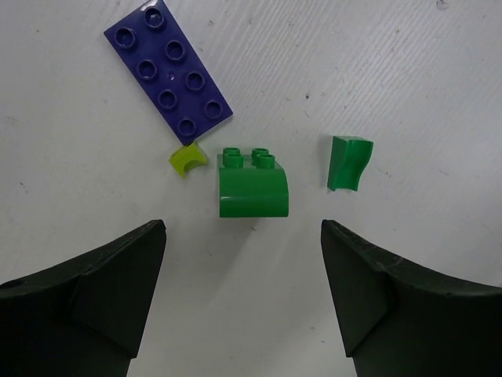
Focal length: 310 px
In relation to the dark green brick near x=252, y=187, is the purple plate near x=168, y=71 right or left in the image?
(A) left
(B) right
(A) left
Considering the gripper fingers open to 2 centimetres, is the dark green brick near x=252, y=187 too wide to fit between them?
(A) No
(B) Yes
(B) Yes
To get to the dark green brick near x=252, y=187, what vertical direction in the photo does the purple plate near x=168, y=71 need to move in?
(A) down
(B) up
(A) down
